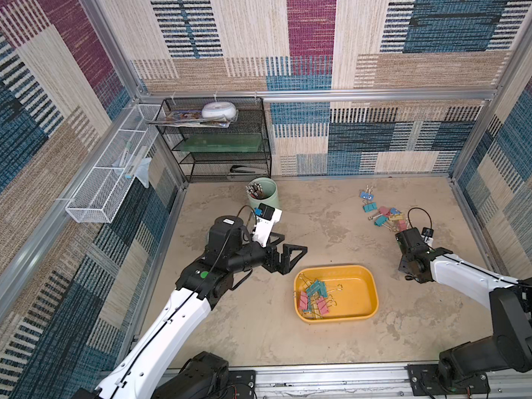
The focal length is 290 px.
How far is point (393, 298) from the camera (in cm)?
89.9
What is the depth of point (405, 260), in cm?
85.5
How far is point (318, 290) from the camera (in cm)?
88.6
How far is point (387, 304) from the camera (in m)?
0.889
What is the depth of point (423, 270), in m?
0.674
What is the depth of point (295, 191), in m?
1.191
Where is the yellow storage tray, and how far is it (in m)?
(357, 299), 0.891 m
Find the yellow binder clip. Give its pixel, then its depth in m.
(316, 313), 0.847 m
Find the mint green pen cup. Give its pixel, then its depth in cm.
(270, 198), 96.3 cm
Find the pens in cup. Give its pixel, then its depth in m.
(255, 189), 0.954 m
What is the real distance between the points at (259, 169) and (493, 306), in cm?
85.6
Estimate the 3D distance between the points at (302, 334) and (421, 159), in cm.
84.5
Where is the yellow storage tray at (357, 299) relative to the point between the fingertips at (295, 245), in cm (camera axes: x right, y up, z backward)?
18.7, -19.3, -16.7
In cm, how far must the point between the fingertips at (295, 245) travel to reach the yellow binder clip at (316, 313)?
25.9
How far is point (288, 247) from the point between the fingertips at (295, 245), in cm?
10.1
